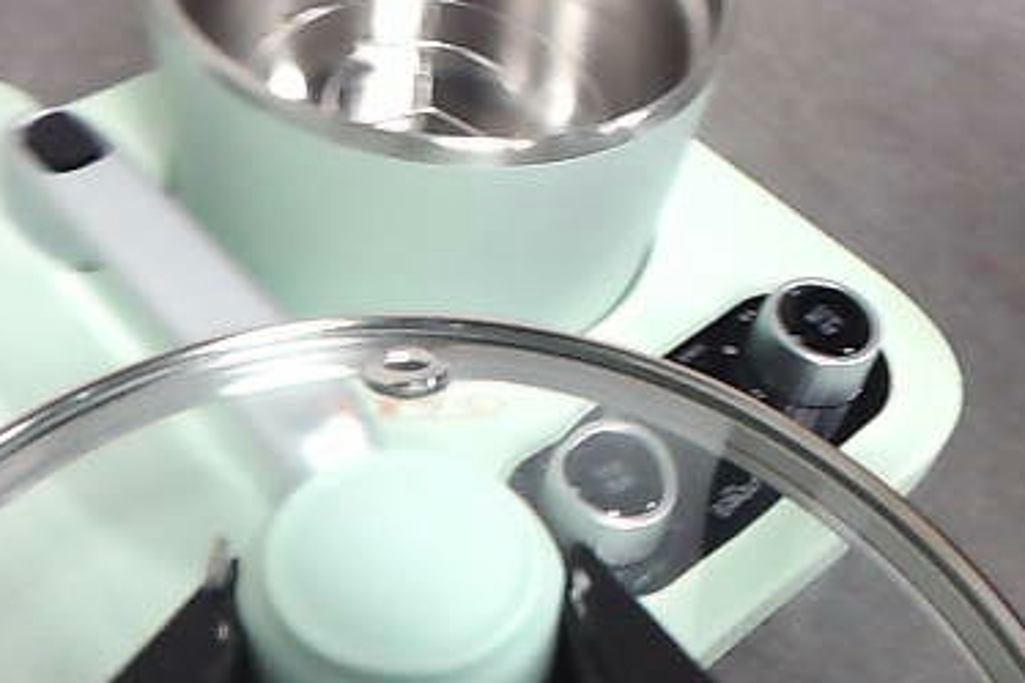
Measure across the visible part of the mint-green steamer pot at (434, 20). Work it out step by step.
Real size ≈ 14.0 cm
Edges: (155, 47), (711, 75)
Size in pixels = √((711 - 155)² + (75 - 47)²) = 557 px
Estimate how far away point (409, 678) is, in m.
0.101
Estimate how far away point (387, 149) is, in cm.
28.8
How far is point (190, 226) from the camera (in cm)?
28.3
